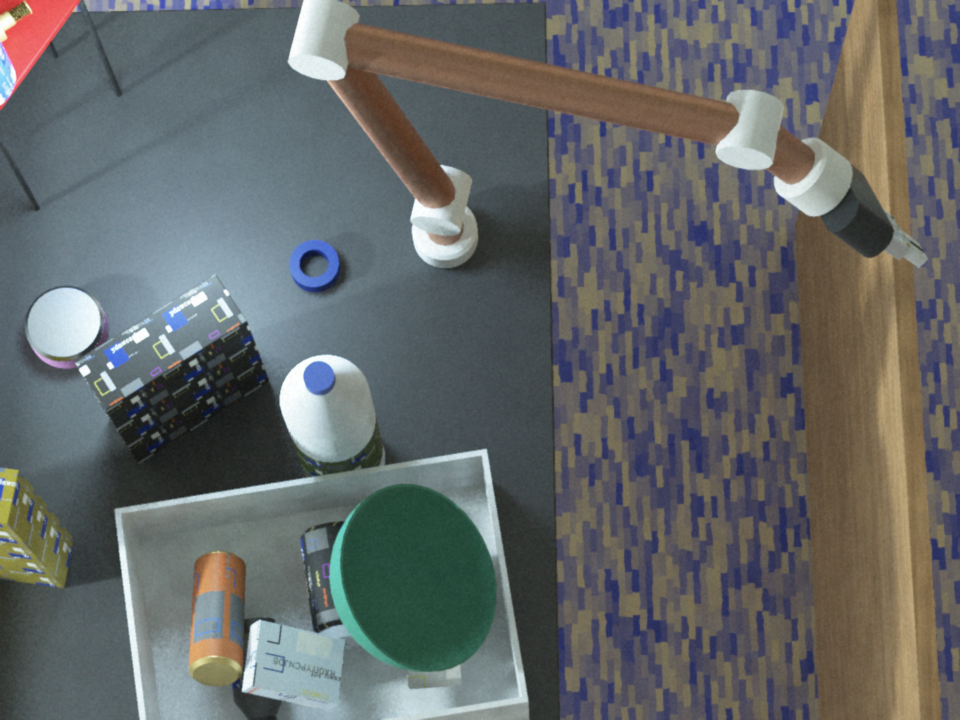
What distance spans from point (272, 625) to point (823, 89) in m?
1.46

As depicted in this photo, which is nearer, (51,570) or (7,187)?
(51,570)

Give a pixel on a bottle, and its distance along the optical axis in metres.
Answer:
(331,417), 2.472 metres

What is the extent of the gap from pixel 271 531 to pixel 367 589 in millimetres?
186

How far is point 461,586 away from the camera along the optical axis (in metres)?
2.59

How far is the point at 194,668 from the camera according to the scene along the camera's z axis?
255.5cm

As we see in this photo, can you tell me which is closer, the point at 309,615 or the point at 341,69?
the point at 341,69

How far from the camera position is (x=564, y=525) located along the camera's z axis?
3.50m

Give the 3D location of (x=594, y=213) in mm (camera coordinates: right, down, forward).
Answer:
(161, -207, 3631)

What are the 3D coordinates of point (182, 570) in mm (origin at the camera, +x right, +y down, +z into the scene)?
(-311, 220, 2697)

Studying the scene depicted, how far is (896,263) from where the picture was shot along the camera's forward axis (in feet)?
8.64

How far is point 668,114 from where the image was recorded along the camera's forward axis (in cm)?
236.5

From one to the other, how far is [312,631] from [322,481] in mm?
175

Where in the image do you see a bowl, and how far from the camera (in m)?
(413,579), 2.598 m

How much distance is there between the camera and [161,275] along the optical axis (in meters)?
2.79

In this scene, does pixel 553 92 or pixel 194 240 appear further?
pixel 194 240

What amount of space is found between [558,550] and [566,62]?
716 millimetres

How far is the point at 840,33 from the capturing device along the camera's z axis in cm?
370.1

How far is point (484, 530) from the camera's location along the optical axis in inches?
106.31
